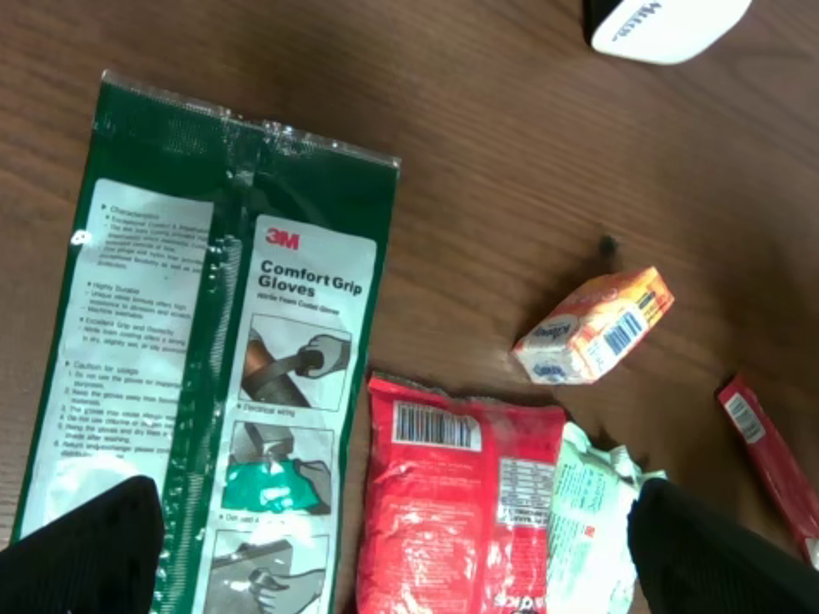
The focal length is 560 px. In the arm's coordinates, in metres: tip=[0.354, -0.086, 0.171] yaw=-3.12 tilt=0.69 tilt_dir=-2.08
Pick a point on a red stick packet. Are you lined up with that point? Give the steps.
Red stick packet: at (776, 475)
Where the gripper would land, going straight down: (242, 431)
Gap right in the image ≈ 0.348 m
Gap up in the image ≈ -0.038 m
Image right, in the arm's axes = (cos(yaw), sin(yaw)) = (cos(-3.12), sin(-3.12)) = (-1.000, -0.022)
Image up, in the arm's axes = (-sin(yaw), cos(yaw)) = (0.022, -1.000)
Move = gap right × image right + gap up × image up = 0.348 × (-1.000, -0.022) + (-0.038) × (0.022, -1.000) = (-0.349, 0.030) m
Target = tip + move = (0.354, -0.086) + (-0.349, 0.030) = (0.005, -0.056) m
Length of the move = √((-0.349)² + 0.030²) = 0.350 m
Lined up (within 0.02 m)? 0.350 ≥ 0.02, so no
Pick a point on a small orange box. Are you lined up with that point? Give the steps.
Small orange box: at (595, 325)
Where the gripper would land, going straight down: (242, 431)
Gap right in the image ≈ 0.163 m
Gap up in the image ≈ 0.050 m
Image right, in the arm's axes = (cos(yaw), sin(yaw)) = (cos(-3.12), sin(-3.12)) = (-1.000, -0.022)
Image up, in the arm's axes = (-sin(yaw), cos(yaw)) = (0.022, -1.000)
Move = gap right × image right + gap up × image up = 0.163 × (-1.000, -0.022) + 0.050 × (0.022, -1.000) = (-0.162, -0.054) m
Target = tip + move = (0.354, -0.086) + (-0.162, -0.054) = (0.192, -0.140) m
Length of the move = √((-0.162)² + (-0.054)²) = 0.171 m
Lined up (within 0.02 m)? 0.171 ≥ 0.02, so no
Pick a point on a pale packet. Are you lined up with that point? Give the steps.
Pale packet: at (587, 520)
Where the gripper would land, going straight down: (242, 431)
Gap right in the image ≈ 0.177 m
Gap up in the image ≈ -0.050 m
Image right, in the arm's axes = (cos(yaw), sin(yaw)) = (cos(-3.12), sin(-3.12)) = (-1.000, -0.022)
Image up, in the arm's axes = (-sin(yaw), cos(yaw)) = (0.022, -1.000)
Move = gap right × image right + gap up × image up = 0.177 × (-1.000, -0.022) + (-0.050) × (0.022, -1.000) = (-0.178, 0.046) m
Target = tip + move = (0.354, -0.086) + (-0.178, 0.046) = (0.176, -0.040) m
Length of the move = √((-0.178)² + 0.046²) = 0.184 m
Lined up (within 0.02 m)? 0.184 ≥ 0.02, so no
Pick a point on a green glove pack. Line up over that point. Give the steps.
Green glove pack: at (218, 347)
Where the gripper would land, going straight down: (242, 431)
Gap right in the image ≈ -0.012 m
Gap up in the image ≈ 0.036 m
Image right, in the arm's axes = (cos(yaw), sin(yaw)) = (cos(-3.12), sin(-3.12)) = (-1.000, -0.022)
Image up, in the arm's axes = (-sin(yaw), cos(yaw)) = (0.022, -1.000)
Move = gap right × image right + gap up × image up = -0.012 × (-1.000, -0.022) + 0.036 × (0.022, -1.000) = (0.013, -0.036) m
Target = tip + move = (0.354, -0.086) + (0.013, -0.036) = (0.367, -0.122) m
Length of the move = √(0.013² + (-0.036)²) = 0.038 m
Lined up to begin with (within 0.02 m)? 0.038 ≥ 0.02, so no
